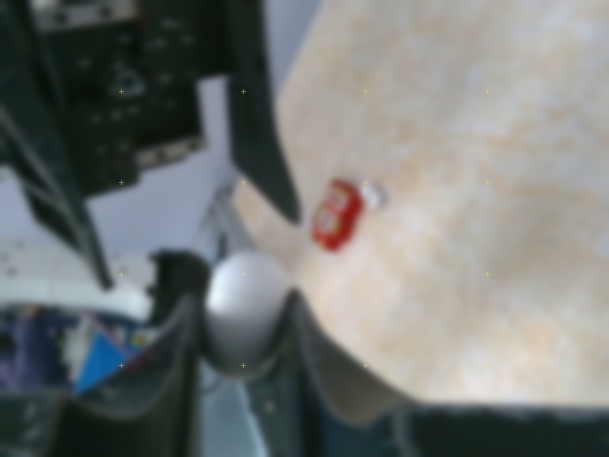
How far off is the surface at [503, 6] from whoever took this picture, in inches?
15.8 inches

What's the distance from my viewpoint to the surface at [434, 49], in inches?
18.0 inches

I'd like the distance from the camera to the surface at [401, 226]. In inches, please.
17.1 inches

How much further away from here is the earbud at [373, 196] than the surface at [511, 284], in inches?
5.1 inches

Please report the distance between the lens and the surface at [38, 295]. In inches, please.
18.1 inches

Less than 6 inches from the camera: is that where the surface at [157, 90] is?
Nope

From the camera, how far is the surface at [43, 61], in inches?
8.1 inches

